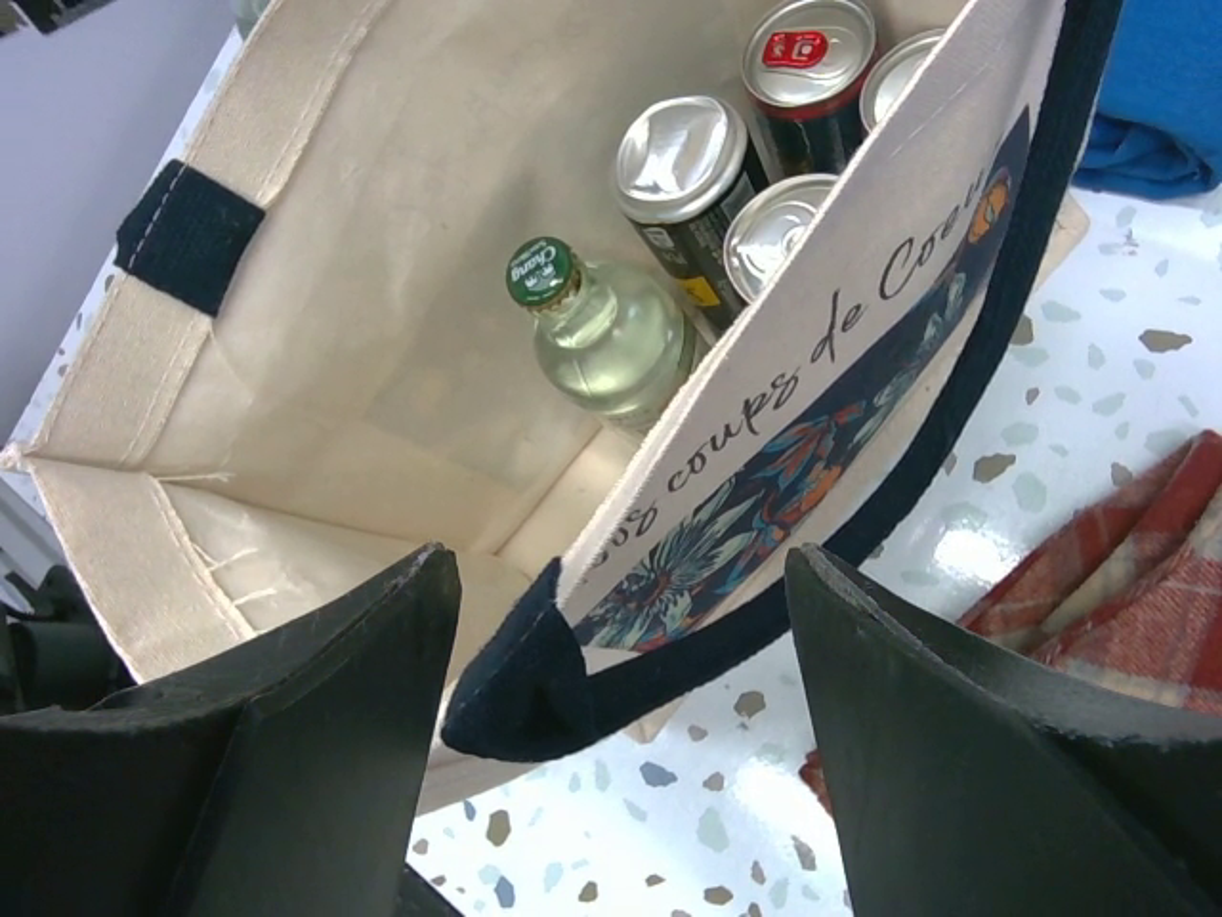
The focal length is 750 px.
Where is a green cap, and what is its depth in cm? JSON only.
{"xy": [541, 268], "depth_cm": 26.9}
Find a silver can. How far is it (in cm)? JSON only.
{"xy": [774, 220], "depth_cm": 26.3}
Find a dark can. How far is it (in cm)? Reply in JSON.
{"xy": [808, 56], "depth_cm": 28.7}
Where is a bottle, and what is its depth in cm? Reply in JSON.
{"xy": [617, 344], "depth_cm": 30.0}
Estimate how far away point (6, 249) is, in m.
0.61
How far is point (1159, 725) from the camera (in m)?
0.06
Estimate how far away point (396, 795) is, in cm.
10.9
